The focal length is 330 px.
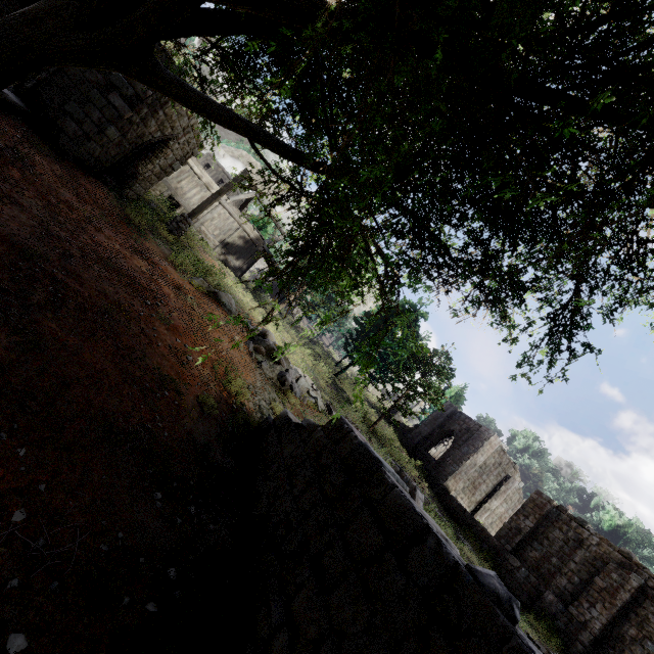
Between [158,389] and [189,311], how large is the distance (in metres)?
3.94

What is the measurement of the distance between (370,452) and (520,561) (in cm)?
2216

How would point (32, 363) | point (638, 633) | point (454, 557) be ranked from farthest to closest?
point (638, 633) → point (32, 363) → point (454, 557)

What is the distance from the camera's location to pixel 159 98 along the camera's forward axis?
1105cm

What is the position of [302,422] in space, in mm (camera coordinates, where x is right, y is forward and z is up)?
(-492, 6699, -1957)

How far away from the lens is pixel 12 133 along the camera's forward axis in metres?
8.41

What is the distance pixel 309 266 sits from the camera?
8.70 feet

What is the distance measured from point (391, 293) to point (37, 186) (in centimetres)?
920

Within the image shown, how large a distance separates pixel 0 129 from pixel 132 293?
5373mm

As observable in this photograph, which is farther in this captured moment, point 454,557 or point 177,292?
point 177,292

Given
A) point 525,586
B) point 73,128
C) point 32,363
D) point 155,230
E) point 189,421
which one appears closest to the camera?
point 32,363

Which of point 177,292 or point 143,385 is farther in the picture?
point 177,292

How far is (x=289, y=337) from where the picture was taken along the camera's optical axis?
22906 mm

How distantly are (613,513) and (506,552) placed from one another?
41.3 metres

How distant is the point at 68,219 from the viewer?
805 cm

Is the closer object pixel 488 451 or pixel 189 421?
pixel 189 421

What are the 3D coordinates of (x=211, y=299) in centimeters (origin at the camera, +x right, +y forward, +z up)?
(-436, 1230, 102)

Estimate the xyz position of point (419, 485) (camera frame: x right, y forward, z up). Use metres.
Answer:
(6.08, 21.50, -10.45)

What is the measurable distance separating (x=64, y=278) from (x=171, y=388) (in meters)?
2.69

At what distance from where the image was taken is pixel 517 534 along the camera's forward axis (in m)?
20.5

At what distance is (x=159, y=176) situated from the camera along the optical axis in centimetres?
1580

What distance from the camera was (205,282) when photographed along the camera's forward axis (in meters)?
12.5

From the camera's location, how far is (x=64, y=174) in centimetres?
959
